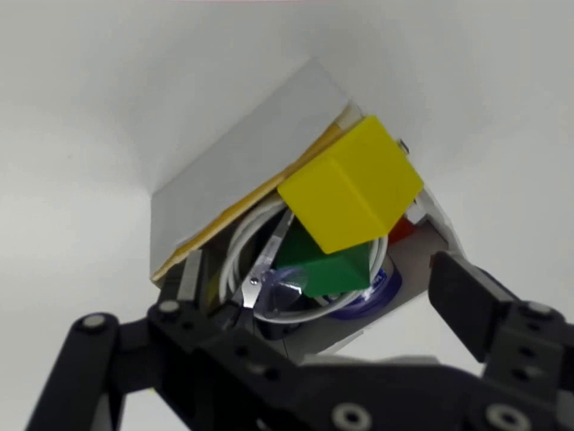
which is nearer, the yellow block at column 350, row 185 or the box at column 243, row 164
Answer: That's the yellow block.
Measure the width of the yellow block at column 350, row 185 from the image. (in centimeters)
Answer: The yellow block at column 350, row 185: about 6.8 centimeters.
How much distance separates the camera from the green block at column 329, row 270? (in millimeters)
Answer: Roughly 276 millimeters from the viewpoint.
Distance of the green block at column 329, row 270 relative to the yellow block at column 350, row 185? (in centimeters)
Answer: I'd say 9.1 centimeters.
